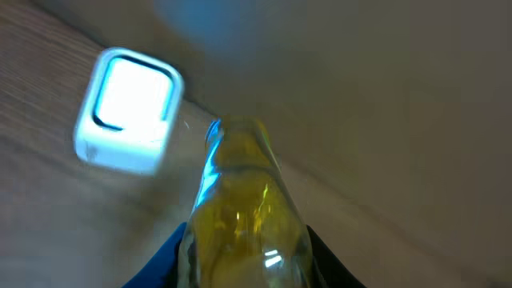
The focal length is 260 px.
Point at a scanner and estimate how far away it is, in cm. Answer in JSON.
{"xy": [128, 112], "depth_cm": 27.8}
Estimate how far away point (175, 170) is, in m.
0.35
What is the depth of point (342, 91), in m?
0.28
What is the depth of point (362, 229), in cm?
45.9
